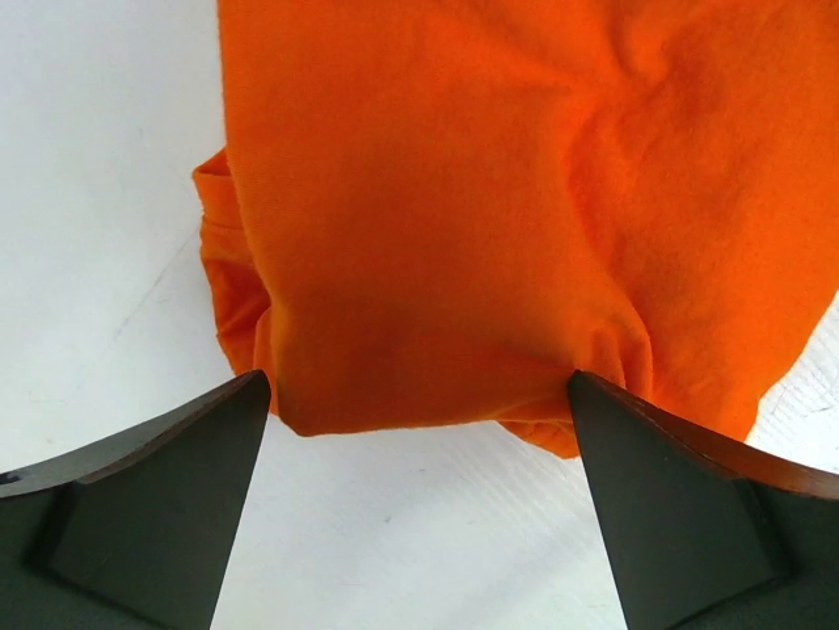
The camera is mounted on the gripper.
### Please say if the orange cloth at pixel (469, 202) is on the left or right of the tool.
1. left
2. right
2

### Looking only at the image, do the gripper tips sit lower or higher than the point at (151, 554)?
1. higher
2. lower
1

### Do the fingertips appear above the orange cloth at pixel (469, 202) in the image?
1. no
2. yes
1

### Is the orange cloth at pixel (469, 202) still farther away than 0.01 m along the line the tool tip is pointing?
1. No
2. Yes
2

